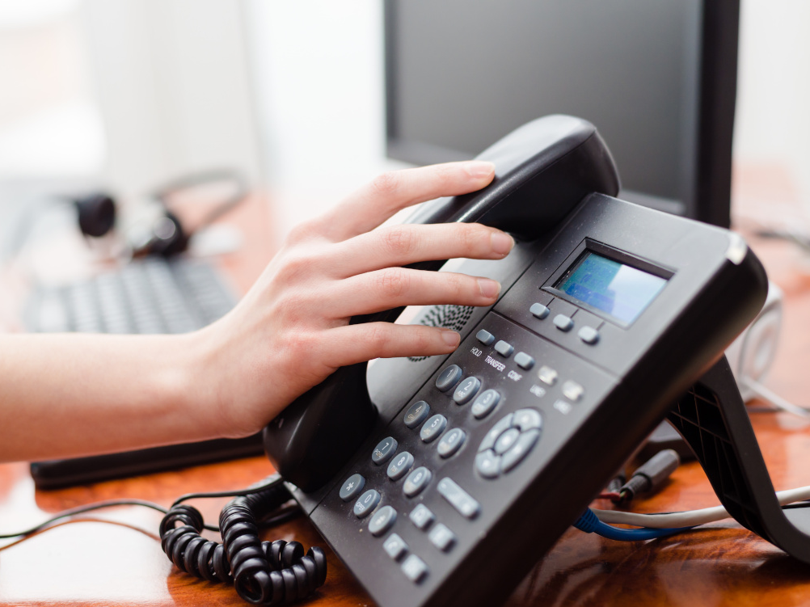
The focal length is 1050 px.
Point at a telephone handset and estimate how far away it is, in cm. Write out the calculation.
Location: (502, 204)
Opposite edges: (278, 469), (584, 120)
Apparent size = √((584 − 278)² + (469 − 120)²) = 464 px
Real size ≈ 22.7 cm
Distance = focal length × real size ÷ apparent size = 1050 × 22.7 ÷ 464 = 51.4 cm
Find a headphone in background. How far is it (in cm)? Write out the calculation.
Location: (166, 222)
Opposite edges: (79, 228), (244, 197)
Apparent size = √((244 − 79)² + (228 − 197)²) = 168 px
Real size ≈ 18.3 cm
Distance = focal length × real size ÷ apparent size = 1050 × 18.3 ÷ 168 = 114.4 cm
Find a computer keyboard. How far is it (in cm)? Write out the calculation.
Location: (137, 314)
Opposite edges: (128, 475), (142, 259)
Apparent size = √((142 − 128)² + (475 − 259)²) = 216 px
Real size ≈ 17.0 cm
Distance = focal length × real size ÷ apparent size = 1050 × 17.0 ÷ 216 = 82.6 cm
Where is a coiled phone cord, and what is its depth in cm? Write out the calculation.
Location: (243, 550)
Opposite edges: (162, 521), (324, 579)
Apparent size = √((324 − 162)² + (579 − 521)²) = 172 px
Real size ≈ 8.1 cm
Distance = focal length × real size ÷ apparent size = 1050 × 8.1 ÷ 172 = 49.4 cm
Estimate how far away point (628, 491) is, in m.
0.539
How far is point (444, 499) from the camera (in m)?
0.443
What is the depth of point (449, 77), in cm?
90.9
